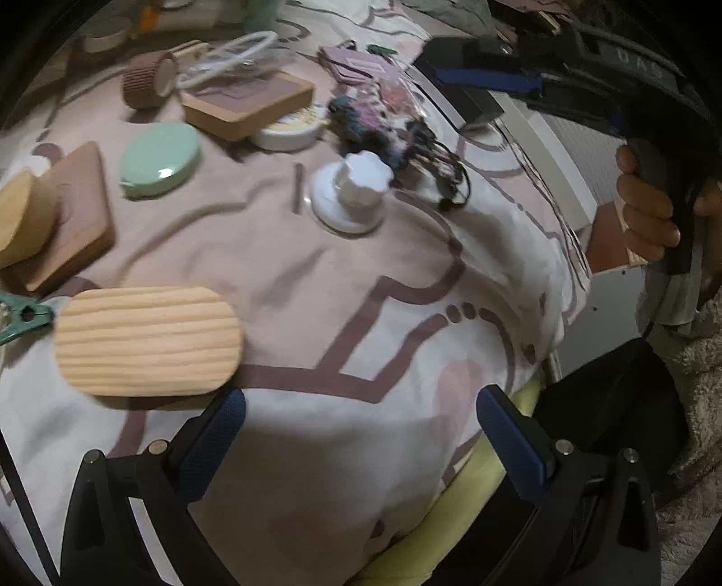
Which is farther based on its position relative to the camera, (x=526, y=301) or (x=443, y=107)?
(x=443, y=107)

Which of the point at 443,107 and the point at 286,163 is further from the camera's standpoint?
the point at 443,107

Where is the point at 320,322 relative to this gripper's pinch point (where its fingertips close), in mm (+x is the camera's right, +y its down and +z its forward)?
(-19, -28, 7)

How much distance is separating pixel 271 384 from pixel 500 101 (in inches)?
23.92

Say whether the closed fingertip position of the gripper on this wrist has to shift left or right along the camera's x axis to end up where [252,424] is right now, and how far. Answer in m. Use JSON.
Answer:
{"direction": "left", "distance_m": 0.048}

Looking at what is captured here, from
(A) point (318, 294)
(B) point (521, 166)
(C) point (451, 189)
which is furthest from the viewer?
(B) point (521, 166)

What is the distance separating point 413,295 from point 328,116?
0.139 meters

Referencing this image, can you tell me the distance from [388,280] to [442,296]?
4.5 centimetres

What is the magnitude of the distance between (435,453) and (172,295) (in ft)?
0.535

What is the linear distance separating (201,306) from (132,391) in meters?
0.046

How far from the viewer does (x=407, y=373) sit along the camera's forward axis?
0.153m

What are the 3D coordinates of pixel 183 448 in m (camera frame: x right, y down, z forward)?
(-0.054, 0.043, 0.065)

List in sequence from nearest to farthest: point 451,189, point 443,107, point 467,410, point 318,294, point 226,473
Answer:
point 226,473
point 318,294
point 467,410
point 451,189
point 443,107

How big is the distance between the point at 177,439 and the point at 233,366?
37 millimetres

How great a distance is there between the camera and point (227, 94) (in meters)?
0.118

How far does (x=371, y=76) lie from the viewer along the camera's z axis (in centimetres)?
21.0

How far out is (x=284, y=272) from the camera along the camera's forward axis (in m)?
0.136

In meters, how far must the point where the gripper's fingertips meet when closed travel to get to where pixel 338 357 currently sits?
0.015

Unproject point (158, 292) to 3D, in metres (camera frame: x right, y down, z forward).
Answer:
(-0.079, -0.006, 0.089)

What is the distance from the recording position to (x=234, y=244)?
0.416 feet

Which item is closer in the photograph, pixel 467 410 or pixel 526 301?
pixel 467 410

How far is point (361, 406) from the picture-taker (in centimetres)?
13.5

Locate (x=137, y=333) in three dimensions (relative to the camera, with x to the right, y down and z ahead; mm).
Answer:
(-86, 10, 82)

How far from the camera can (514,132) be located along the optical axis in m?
0.396

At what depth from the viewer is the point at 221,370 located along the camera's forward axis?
9.5 cm

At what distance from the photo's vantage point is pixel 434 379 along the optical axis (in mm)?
159

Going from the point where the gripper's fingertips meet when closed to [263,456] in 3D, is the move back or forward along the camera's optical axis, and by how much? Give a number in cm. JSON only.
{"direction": "back", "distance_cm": 2.0}
